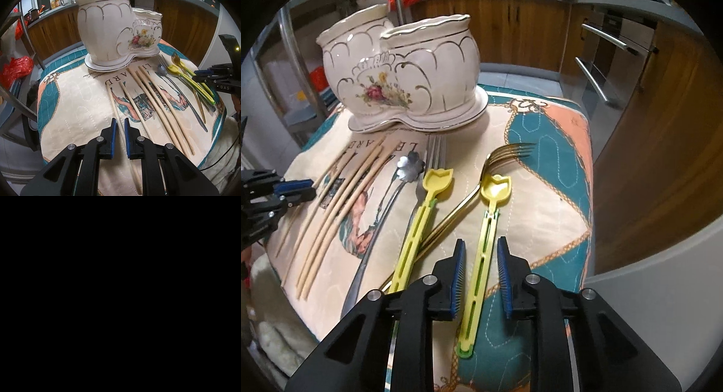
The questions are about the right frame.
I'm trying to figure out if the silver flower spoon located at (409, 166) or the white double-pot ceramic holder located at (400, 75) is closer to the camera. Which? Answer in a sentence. The silver flower spoon located at (409, 166) and the white double-pot ceramic holder located at (400, 75) differ in depth, and the closer of them is the white double-pot ceramic holder.
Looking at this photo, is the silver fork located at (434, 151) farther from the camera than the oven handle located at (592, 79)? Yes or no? No.
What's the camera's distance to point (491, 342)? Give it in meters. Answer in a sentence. The depth of point (491, 342) is 0.094 meters.
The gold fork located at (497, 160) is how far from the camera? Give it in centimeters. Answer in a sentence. The camera sees the gold fork located at (497, 160) at a depth of 15.6 centimeters.
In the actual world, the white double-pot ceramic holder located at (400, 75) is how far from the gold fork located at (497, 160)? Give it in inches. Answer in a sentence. The distance from the white double-pot ceramic holder located at (400, 75) to the gold fork located at (497, 160) is 4.3 inches.
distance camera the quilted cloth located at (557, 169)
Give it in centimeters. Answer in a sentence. The quilted cloth located at (557, 169) has a depth from the camera of 15.9 centimeters.
